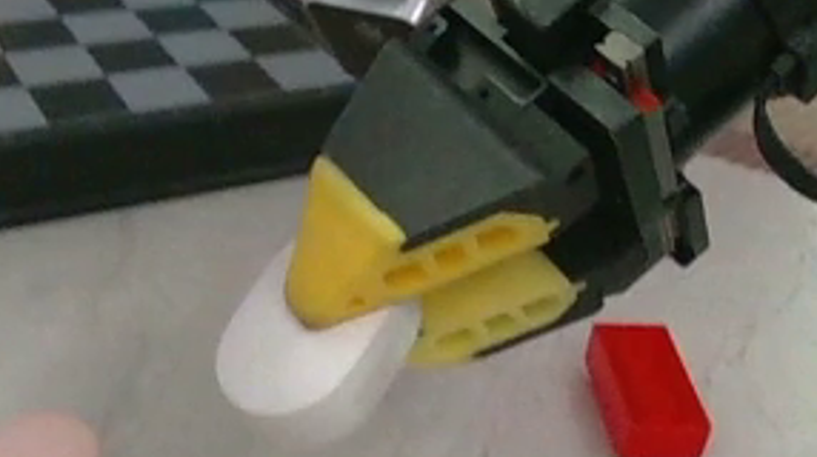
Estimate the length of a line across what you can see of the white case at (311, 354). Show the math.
Actual size ≈ 4.5 cm
Endpoints: (231, 314), (385, 391)
Apparent size = √((385 - 231)² + (391 - 314)²) = 172 px
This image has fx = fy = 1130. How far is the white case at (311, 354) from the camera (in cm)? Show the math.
Depth = focal length × actual size / apparent size = 1130 × 4.5 / 172 = 29.6 cm
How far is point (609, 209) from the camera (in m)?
0.286
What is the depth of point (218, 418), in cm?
42.2
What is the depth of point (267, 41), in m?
0.611
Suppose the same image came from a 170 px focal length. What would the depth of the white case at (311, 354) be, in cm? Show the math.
Depth = focal length × actual size / apparent size = 170 × 4.5 / 172 = 4.4 cm
